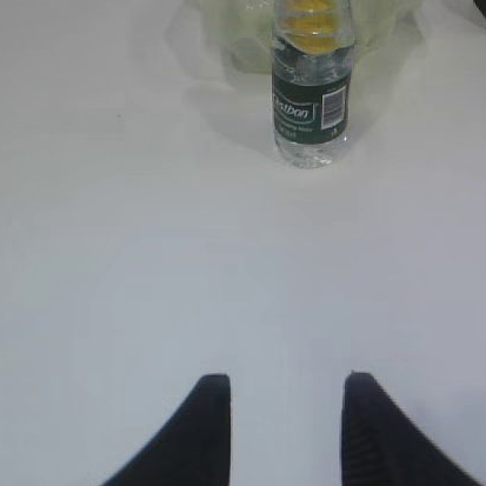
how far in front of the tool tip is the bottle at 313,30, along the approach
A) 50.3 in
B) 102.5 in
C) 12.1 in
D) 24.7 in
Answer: C
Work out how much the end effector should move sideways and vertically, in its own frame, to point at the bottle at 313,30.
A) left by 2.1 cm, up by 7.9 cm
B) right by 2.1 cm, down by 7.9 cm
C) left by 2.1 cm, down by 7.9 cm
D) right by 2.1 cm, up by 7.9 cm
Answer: D
